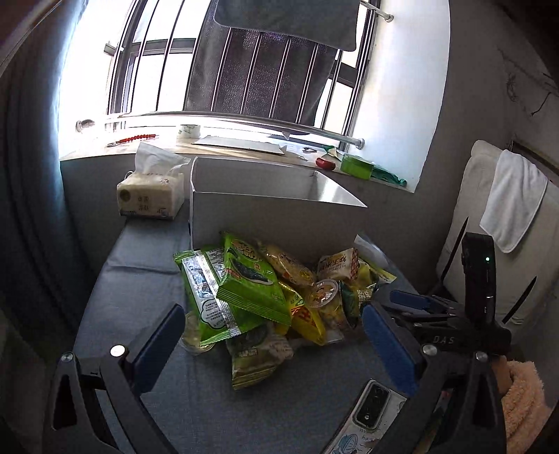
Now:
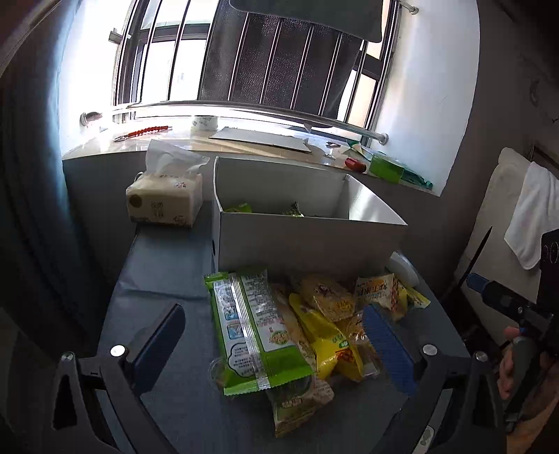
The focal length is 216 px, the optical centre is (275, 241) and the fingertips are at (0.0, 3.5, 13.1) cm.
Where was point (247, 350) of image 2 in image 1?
[217, 304]
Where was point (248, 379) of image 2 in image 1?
[221, 330]
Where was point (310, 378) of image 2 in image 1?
[266, 330]
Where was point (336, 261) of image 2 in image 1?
[300, 239]
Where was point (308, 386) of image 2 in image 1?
[264, 338]
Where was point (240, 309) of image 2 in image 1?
[208, 274]
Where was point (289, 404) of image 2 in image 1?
[245, 354]
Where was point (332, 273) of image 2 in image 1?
[299, 253]
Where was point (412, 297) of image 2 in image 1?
[376, 273]
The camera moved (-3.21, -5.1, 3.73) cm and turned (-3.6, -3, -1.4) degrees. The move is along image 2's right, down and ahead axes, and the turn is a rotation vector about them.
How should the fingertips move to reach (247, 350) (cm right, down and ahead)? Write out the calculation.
Same point in image 1: (217, 304)
Lens distortion: too large to triangulate
Estimated depth ≈ 17.4 cm
Right of the camera ≈ -2.5 cm
Down from the camera ≈ 9.7 cm
From the fingertips = (right, down, depth) - fingertips = (-2.5, 9.7, 17.4) - (0.0, 3.5, 13.1) = (-2.5, 6.2, 4.3) cm
If I closed now, would that point be between the fingertips? no
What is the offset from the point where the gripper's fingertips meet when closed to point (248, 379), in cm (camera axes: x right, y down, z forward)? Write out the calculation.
Same point in image 1: (221, 330)
Lens distortion: too large to triangulate
Estimated depth ≈ 15.8 cm
Right of the camera ≈ -2.3 cm
Down from the camera ≈ 12.0 cm
From the fingertips = (right, down, depth) - fingertips = (-2.3, 12.0, 15.8) - (0.0, 3.5, 13.1) = (-2.3, 8.5, 2.7) cm
If I closed now, would that point be between the fingertips? no
